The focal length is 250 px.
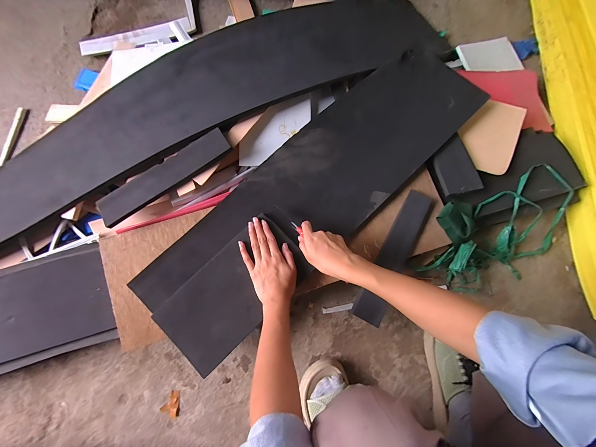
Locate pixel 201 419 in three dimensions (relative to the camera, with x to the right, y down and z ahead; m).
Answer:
(-0.197, 0.399, 0.518)

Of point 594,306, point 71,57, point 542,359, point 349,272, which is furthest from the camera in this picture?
point 71,57

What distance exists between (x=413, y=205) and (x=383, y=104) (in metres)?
0.240

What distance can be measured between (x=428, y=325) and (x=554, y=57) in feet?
2.664

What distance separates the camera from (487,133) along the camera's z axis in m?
0.566

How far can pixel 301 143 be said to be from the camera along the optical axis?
1.755ft

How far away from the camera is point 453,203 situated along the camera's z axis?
1.737ft

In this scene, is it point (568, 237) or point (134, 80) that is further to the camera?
point (568, 237)

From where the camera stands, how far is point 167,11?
716mm

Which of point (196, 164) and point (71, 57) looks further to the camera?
point (71, 57)

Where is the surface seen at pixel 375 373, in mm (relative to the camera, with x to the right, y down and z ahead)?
(168, 324, 548)

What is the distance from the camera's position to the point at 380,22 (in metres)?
0.667

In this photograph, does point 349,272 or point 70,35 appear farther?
point 70,35

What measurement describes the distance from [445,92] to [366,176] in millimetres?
276

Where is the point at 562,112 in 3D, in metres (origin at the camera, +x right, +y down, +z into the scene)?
(0.665, -0.279, 0.639)

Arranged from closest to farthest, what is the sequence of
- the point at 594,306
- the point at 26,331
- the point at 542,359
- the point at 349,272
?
the point at 542,359
the point at 349,272
the point at 26,331
the point at 594,306

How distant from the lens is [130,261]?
1.657ft

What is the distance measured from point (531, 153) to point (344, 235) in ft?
1.527

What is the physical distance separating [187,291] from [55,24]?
834mm

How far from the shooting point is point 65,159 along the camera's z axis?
54.2 cm

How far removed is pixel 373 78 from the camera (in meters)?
0.584

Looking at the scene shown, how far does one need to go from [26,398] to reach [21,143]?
57.2cm

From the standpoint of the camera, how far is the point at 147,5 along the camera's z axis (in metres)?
0.717
